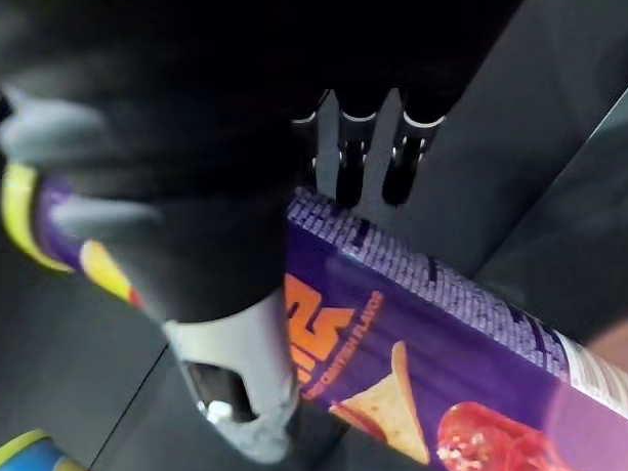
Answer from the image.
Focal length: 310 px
the point at (35,87) distance from viewpoint = 39 mm
greater camera distance (the point at (408,93), the point at (218,128)) = The point at (408,93)
the point at (380,374)–the point at (251,361) distance = 45 mm
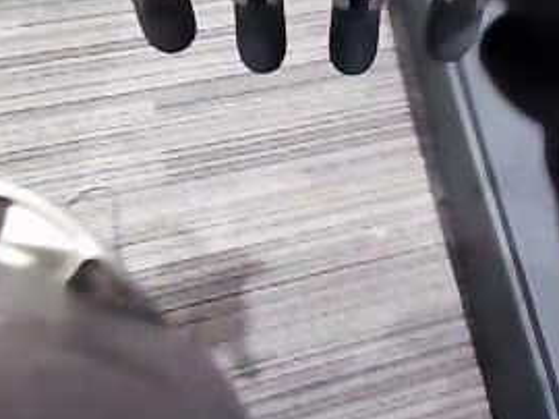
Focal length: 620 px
the point at (468,314) distance from viewpoint = 600 mm
the point at (363,359)–the point at (468,314) distance = 114 mm
